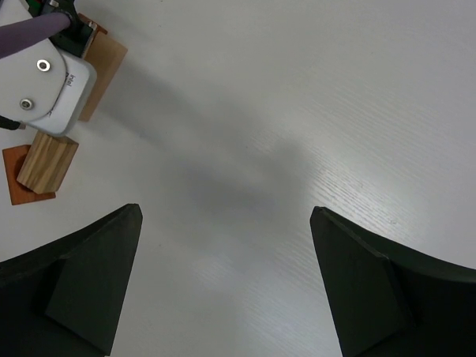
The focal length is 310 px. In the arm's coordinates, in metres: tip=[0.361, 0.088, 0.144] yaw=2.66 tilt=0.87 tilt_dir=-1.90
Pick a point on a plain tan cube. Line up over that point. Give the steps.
Plain tan cube: at (48, 159)
Where the gripper would land: (252, 194)
Offset right in the image ≈ -0.202 m
Offset up in the image ≈ 0.034 m
Image right, in the arm's axes = (cos(yaw), sin(yaw)) = (cos(2.66), sin(2.66)) = (-0.886, 0.463)
Image up, in the arm's axes = (-sin(yaw), cos(yaw)) = (-0.463, -0.886)
Move = offset right × image right + offset up × image up = -0.202 × (-0.886, 0.463) + 0.034 × (-0.463, -0.886) = (0.163, -0.124) m
Target = tip + move = (0.361, 0.088) + (0.163, -0.124) = (0.524, -0.036) m
Distance to move = √(0.163² + (-0.124)²) = 0.205 m
Lined up to begin with (within 0.02 m)? 0.205 ≥ 0.02, so no
